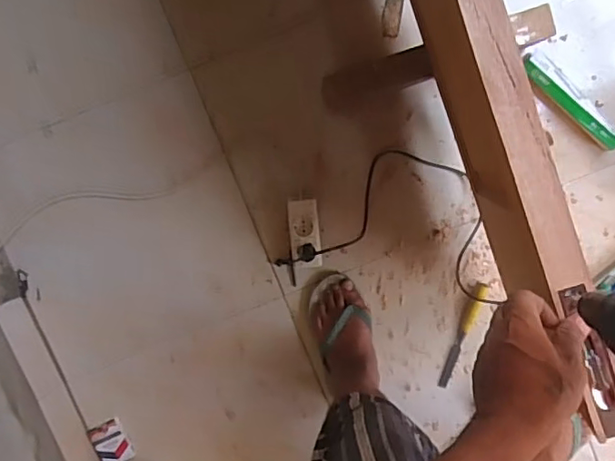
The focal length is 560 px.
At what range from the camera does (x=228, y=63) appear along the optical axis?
1.13 meters

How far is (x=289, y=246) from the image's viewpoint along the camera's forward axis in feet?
3.76

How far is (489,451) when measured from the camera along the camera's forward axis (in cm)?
38.5

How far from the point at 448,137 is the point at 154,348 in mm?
749

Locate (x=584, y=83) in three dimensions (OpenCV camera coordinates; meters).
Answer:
(0.563, -0.298, 1.116)

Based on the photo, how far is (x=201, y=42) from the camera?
1133 millimetres

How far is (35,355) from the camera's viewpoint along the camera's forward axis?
117.1 centimetres

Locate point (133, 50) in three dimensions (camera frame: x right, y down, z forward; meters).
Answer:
(-0.346, -0.360, 1.145)

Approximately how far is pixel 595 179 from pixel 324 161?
22.72 inches

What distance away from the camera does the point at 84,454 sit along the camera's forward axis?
115.0 centimetres

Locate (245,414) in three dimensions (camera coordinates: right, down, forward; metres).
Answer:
(-0.132, 0.396, 1.207)

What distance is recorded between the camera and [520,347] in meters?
0.44

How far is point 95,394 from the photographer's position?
1.18 metres

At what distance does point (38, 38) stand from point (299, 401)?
0.91 meters

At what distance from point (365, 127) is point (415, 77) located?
0.14 metres

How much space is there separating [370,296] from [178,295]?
0.40 metres

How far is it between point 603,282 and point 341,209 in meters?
0.58

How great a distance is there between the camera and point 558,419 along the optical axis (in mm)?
417
